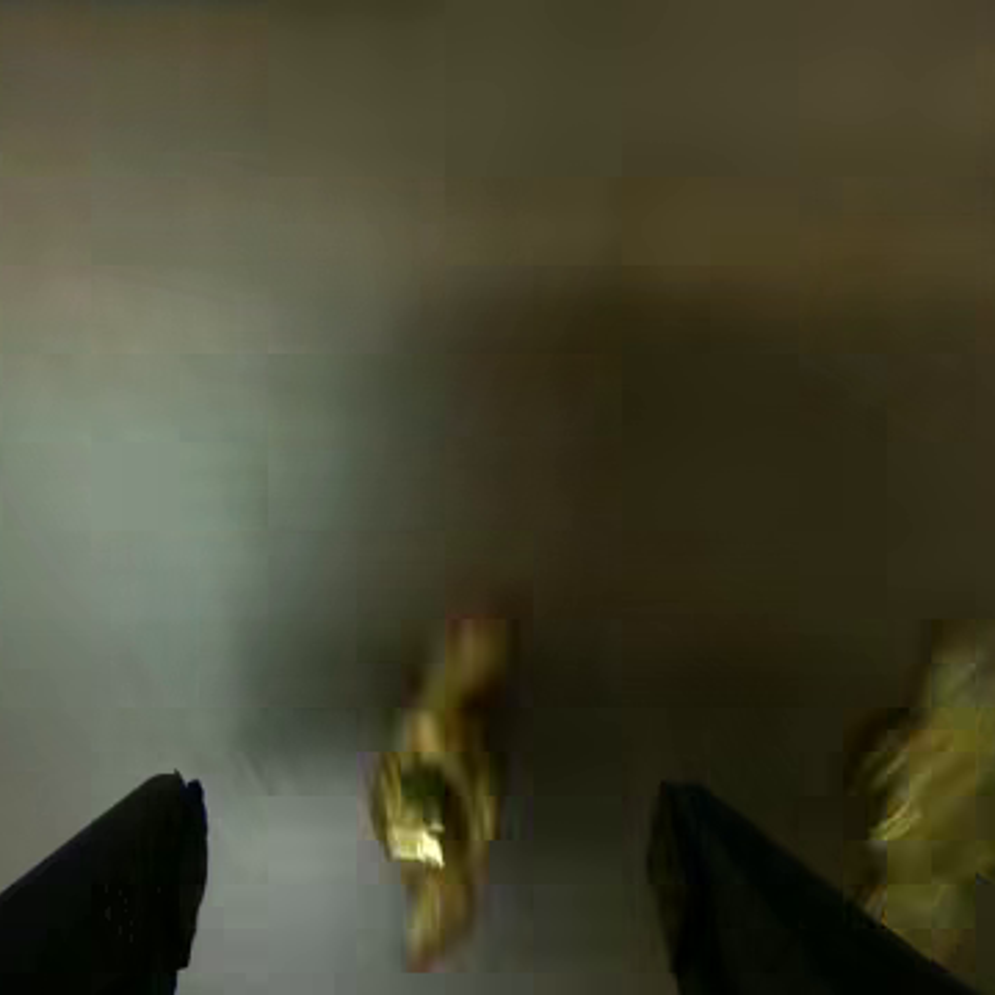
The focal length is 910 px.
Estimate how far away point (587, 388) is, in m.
0.16
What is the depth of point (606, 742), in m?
0.16
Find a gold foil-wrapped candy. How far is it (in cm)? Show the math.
Position in the image: (435, 802)
Edge pixels: (374, 787), (495, 796)
Size in pixels = √((495 − 374)² + (796 − 787)²) = 121 px
Real size ≈ 2.1 cm
Distance from the camera = focal length × real size / size in pixels = 910 × 2.1 / 121 = 15.8 cm
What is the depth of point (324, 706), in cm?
16.1
